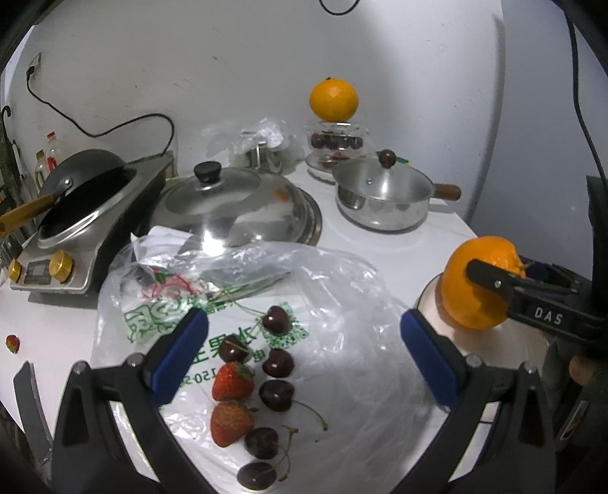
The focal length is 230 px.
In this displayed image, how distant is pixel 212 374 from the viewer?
0.18m

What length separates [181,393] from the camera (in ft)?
0.53

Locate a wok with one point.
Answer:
(81, 186)

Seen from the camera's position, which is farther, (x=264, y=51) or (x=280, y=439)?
(x=264, y=51)

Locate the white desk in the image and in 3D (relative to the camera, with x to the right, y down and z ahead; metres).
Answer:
(380,243), at (0.111, -0.003, 0.321)

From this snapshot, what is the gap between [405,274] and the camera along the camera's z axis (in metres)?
0.27

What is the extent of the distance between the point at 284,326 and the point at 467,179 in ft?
2.62

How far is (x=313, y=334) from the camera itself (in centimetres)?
21.5

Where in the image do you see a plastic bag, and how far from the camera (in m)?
(342,304), 0.193 m

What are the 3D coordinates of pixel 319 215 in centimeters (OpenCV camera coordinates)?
(2.6, -4.9, 37.2)

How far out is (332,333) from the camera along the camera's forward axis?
19.9cm

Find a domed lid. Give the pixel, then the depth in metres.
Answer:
(236,205), 0.294 metres

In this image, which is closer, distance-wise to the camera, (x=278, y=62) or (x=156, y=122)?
(x=278, y=62)

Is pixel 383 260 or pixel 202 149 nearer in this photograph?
pixel 383 260

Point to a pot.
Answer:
[384, 198]

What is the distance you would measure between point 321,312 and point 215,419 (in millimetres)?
135

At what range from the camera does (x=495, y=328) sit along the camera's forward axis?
18.6 centimetres

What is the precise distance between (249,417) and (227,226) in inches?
8.42

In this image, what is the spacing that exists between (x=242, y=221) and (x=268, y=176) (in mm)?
113

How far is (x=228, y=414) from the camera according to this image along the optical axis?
131 millimetres

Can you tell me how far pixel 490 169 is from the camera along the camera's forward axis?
15.52 inches

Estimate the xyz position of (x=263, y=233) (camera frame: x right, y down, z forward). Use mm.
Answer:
(-49, -15, 292)
